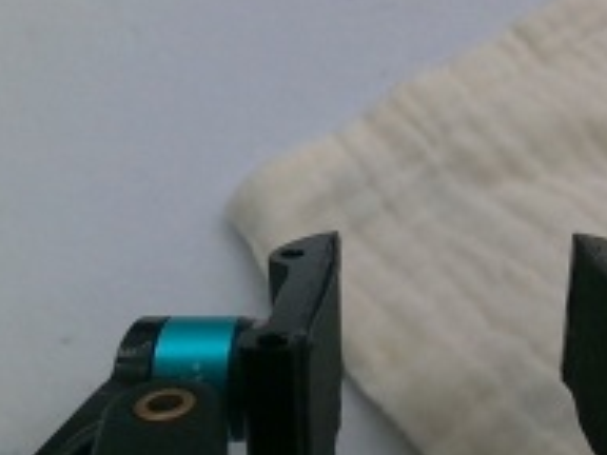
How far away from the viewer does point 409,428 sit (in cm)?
12.7

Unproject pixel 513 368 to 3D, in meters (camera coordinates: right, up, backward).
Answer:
(0.042, -0.028, -0.132)

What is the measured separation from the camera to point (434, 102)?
0.17 m

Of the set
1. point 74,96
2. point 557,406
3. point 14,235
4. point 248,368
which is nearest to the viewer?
point 248,368

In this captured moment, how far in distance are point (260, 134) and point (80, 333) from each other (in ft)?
0.20

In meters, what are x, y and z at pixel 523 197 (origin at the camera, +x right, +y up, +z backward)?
(0.051, 0.007, -0.154)

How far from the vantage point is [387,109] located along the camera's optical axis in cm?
16.9

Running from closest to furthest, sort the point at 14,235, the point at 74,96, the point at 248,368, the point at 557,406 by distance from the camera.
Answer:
1. the point at 248,368
2. the point at 557,406
3. the point at 14,235
4. the point at 74,96

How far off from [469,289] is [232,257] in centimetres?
5.1

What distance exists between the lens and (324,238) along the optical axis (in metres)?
0.10

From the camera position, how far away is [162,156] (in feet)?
0.54

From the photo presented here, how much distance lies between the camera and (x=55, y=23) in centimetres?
18.7

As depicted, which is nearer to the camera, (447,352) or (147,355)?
(147,355)

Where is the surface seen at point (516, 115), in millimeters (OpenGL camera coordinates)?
(53, 28, -167)

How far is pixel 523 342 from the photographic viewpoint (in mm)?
135

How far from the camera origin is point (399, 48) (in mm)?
180

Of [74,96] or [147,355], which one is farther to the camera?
[74,96]

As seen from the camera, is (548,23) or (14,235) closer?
(14,235)

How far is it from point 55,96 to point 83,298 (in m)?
0.06

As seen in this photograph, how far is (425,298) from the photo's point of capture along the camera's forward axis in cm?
14.1

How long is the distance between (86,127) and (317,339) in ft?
0.35

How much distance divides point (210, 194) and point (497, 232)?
0.212 feet

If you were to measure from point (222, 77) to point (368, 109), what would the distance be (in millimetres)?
37
